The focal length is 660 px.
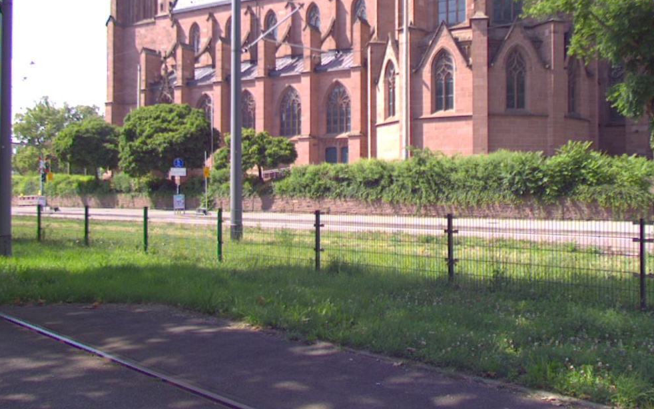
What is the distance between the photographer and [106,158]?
188 ft

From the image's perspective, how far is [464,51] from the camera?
4131 cm

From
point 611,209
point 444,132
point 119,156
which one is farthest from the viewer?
point 119,156

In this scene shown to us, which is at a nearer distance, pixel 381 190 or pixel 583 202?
pixel 583 202

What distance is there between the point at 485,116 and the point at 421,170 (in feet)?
25.1

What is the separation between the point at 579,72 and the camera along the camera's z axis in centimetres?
4295

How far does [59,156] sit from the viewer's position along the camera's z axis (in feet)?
188

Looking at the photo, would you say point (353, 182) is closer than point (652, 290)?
No

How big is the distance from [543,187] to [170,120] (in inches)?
1183

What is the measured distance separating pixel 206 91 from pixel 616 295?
199ft

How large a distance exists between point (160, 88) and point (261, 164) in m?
30.1

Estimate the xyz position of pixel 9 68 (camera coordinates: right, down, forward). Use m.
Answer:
(-6.58, -2.74, 13.85)

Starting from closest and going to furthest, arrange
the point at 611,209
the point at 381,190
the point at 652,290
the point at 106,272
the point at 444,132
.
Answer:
the point at 652,290
the point at 106,272
the point at 611,209
the point at 381,190
the point at 444,132

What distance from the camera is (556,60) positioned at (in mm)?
40466

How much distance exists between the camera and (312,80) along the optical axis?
192 feet

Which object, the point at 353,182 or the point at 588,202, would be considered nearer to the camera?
the point at 588,202

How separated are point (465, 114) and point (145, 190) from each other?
26.7m

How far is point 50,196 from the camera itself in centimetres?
6396

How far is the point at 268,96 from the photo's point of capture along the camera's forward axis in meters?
61.3

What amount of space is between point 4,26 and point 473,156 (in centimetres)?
3075

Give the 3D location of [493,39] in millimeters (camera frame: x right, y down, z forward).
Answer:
(10483, -10040, 41066)

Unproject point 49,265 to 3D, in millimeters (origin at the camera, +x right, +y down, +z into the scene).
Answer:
(-5078, 1079, 12344)

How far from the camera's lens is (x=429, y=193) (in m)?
35.1
